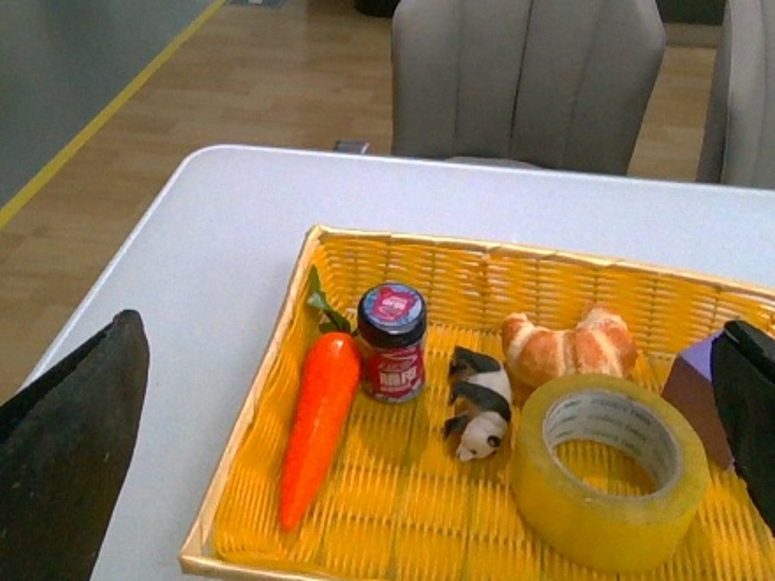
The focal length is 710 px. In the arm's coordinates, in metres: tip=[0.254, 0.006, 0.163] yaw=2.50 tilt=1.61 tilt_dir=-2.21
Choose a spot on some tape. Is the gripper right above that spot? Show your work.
Tape: pixel (610, 465)
Spot straight below the gripper: below the picture
Gap right in the picture: about 0.169 m
Gap up in the picture: about 0.248 m
Picture right, in the arm's axes = (cos(yaw), sin(yaw)) = (cos(2.50), sin(2.50)) = (-0.801, 0.598)
Picture up, in the arm's axes = (-sin(yaw), cos(yaw)) = (-0.598, -0.801)
Move = gap right * picture right + gap up * picture up = 0.169 * (-0.801, 0.598) + 0.248 * (-0.598, -0.801) = (-0.284, -0.098) m
Target = tip + move = (0.254, 0.006) + (-0.284, -0.098) = (-0.030, -0.092) m
Length of the move = sqrt((-0.284)^2 + (-0.098)^2) = 0.300 m
Lined up (within 0.02 m)? 0.300 >= 0.02, so no
